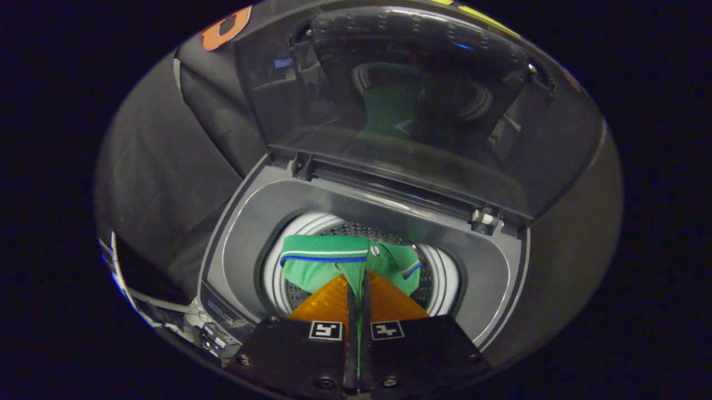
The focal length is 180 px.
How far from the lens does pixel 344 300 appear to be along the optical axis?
93mm

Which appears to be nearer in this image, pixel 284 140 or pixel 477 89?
pixel 477 89

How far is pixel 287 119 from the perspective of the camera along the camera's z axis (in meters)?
0.162

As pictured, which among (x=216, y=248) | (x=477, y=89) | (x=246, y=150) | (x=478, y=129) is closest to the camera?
(x=477, y=89)

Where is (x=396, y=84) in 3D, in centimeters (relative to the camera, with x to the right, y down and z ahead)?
(2.7, -10.3, 10.7)

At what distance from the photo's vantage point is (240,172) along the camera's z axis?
82.8cm

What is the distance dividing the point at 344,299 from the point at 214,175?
0.982 meters

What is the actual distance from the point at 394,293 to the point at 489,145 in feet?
0.513

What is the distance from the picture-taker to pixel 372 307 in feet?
0.276

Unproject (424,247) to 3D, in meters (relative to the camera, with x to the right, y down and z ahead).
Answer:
(0.078, 0.065, 0.207)

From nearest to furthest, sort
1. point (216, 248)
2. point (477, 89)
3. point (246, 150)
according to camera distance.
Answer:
point (477, 89), point (216, 248), point (246, 150)

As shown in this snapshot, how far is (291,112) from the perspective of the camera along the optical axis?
152 mm

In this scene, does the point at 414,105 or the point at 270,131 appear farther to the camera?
the point at 270,131

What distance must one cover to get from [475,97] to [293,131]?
18.5cm

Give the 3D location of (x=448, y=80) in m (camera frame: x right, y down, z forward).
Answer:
(0.063, -0.101, 0.087)

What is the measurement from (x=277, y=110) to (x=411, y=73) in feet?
0.458

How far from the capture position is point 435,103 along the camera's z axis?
110 millimetres

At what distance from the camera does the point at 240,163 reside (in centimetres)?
77.1

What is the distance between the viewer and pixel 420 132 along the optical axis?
0.139m

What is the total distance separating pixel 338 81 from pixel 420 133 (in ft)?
0.289

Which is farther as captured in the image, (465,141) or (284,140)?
(284,140)

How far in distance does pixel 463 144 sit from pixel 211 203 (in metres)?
1.105

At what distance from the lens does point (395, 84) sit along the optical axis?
0.107 meters
